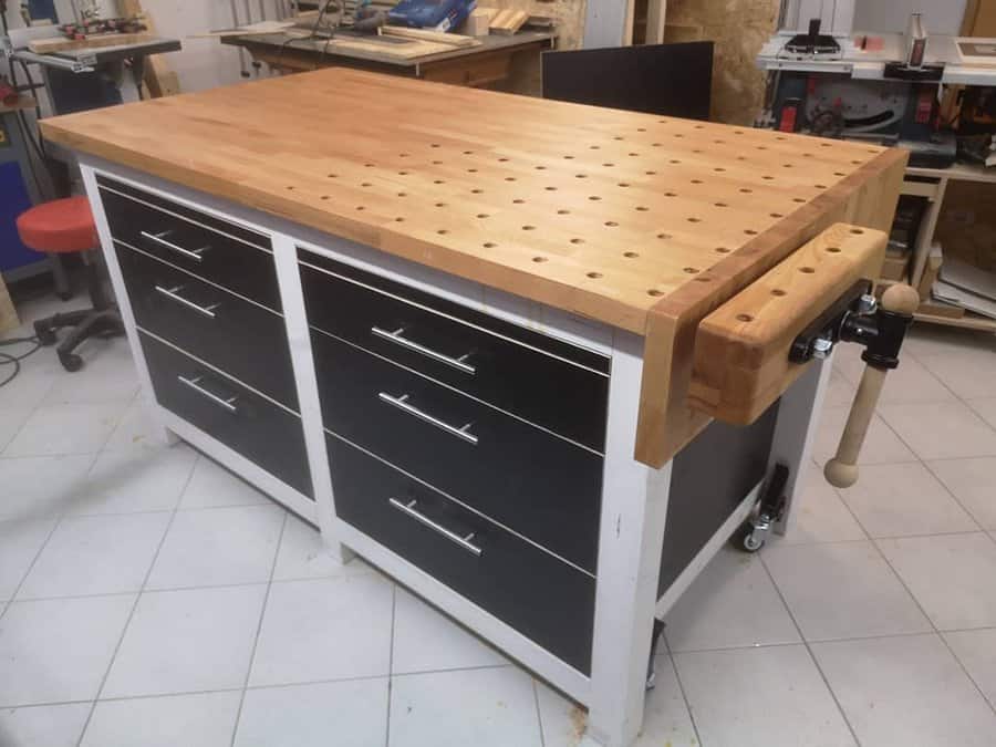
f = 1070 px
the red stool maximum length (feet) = 1.7
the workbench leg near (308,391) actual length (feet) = 2.3
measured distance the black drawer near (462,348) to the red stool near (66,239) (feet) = 6.3
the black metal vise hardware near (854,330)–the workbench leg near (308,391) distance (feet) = 3.7
